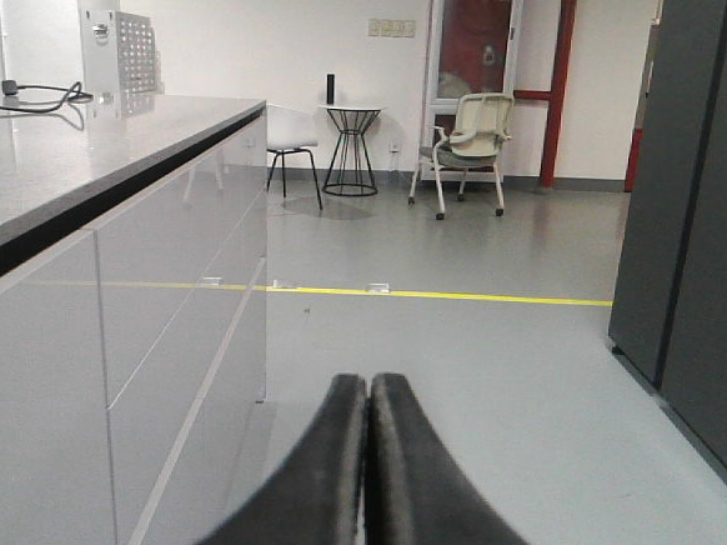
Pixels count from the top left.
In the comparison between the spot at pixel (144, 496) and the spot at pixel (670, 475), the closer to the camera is the spot at pixel (144, 496).
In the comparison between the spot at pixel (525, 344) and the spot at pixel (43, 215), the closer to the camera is the spot at pixel (43, 215).
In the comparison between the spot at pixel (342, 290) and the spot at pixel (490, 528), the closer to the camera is the spot at pixel (490, 528).
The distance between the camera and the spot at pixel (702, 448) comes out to 186 cm.
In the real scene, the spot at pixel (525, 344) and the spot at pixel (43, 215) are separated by 224 cm, point to point.
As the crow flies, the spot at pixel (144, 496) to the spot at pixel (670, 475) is 151 cm.
